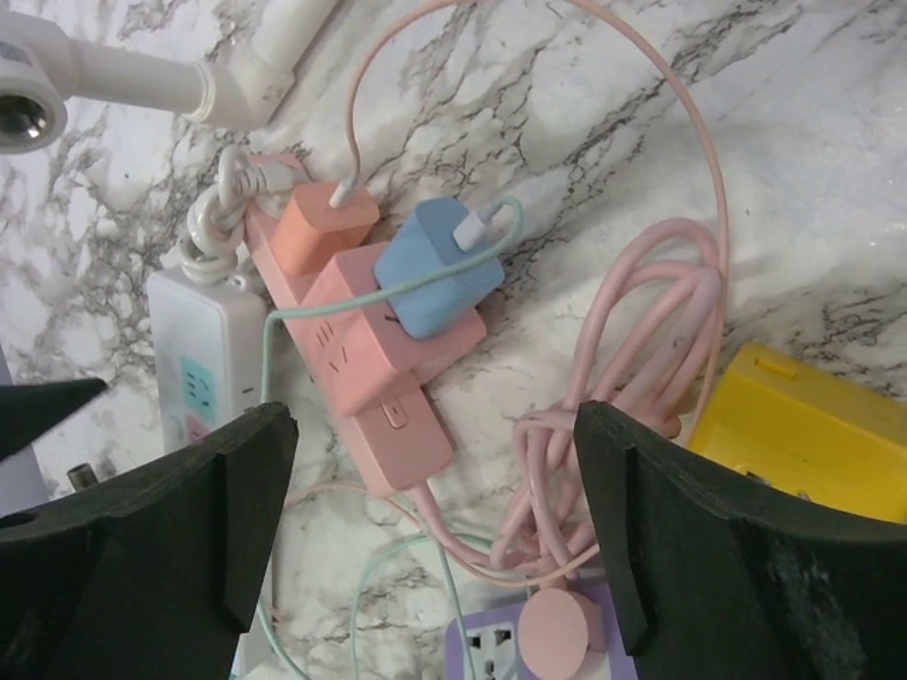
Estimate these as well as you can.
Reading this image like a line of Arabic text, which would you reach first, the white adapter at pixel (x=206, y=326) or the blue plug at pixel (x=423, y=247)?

the blue plug

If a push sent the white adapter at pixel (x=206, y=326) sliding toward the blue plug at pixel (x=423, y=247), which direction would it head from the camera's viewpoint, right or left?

right

